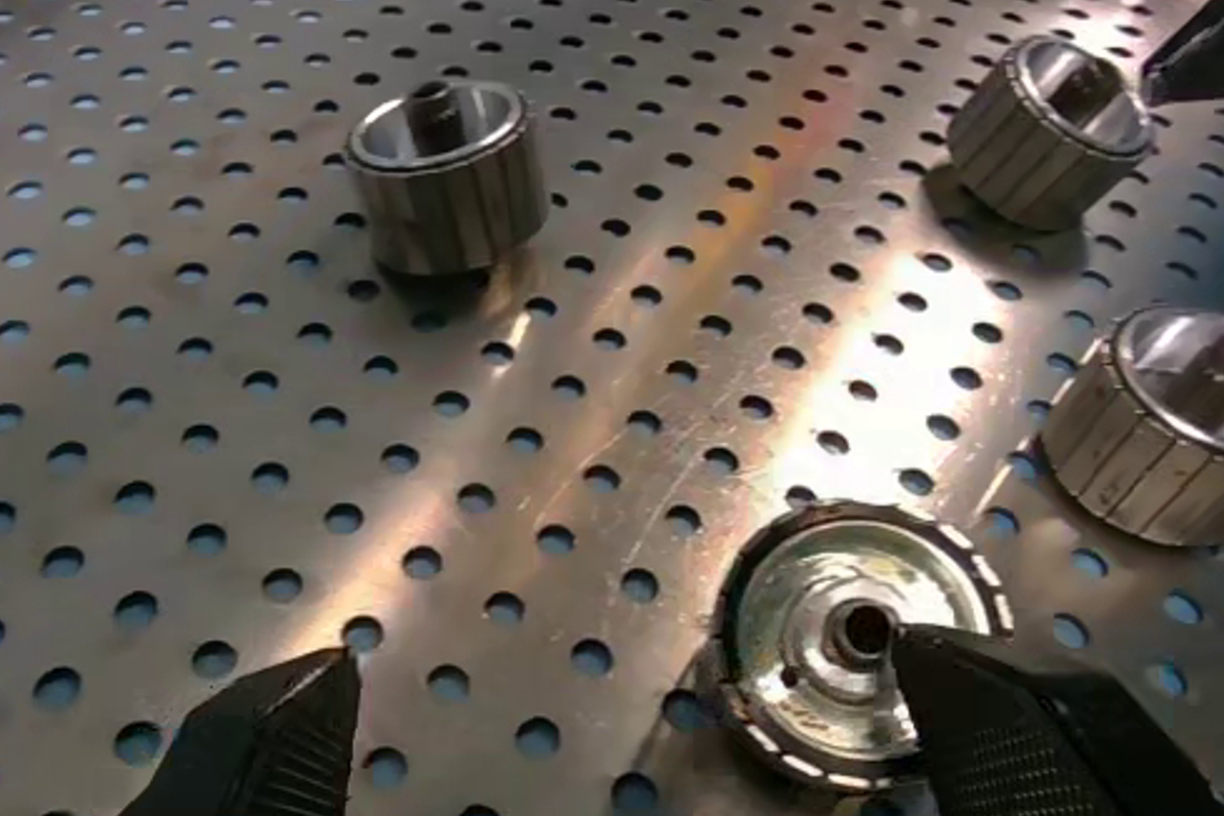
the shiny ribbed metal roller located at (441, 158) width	3.3 cm
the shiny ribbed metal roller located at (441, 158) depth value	17.1 cm
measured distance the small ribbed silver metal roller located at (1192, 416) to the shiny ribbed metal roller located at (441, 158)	13.0 cm
